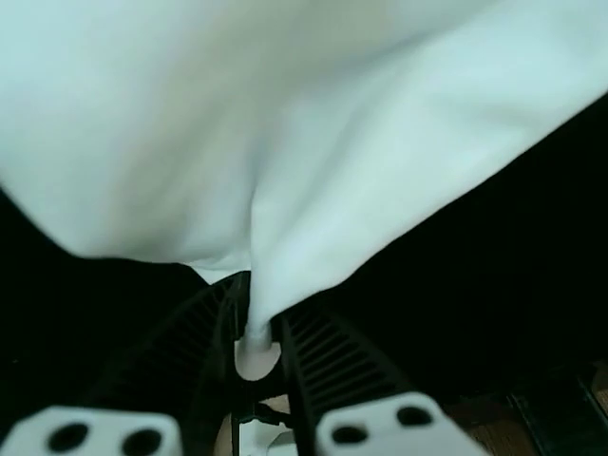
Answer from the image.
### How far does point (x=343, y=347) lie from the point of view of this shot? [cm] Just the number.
11.3

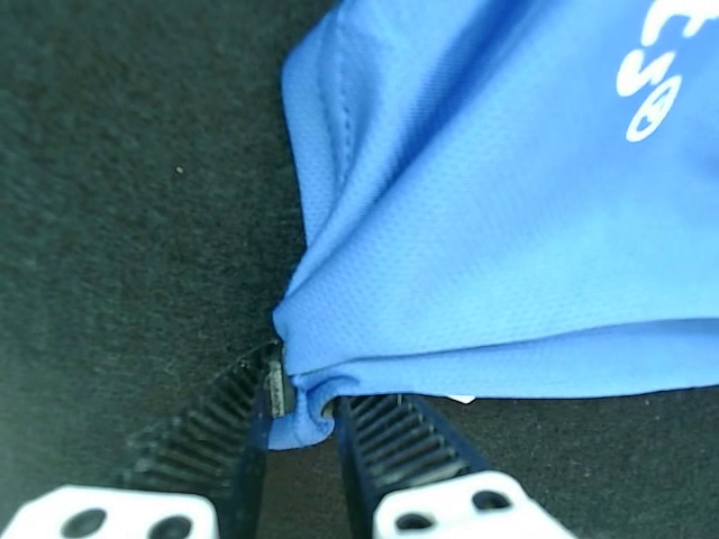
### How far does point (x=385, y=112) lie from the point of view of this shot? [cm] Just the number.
10.6

